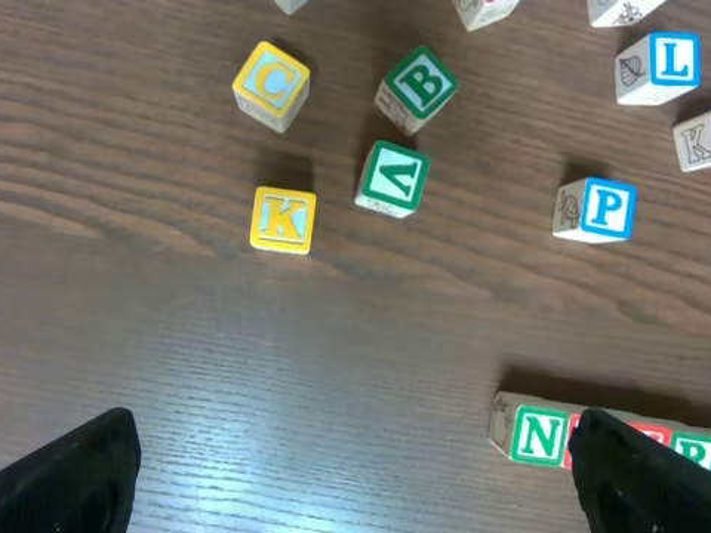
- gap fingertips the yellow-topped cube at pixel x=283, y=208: 0.162 meters.
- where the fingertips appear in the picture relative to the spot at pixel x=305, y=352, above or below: Below.
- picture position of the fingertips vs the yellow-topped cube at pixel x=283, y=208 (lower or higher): Lower.
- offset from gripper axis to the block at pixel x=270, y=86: Left: 0.040 meters and up: 0.047 meters.
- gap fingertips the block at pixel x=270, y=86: 0.196 meters.
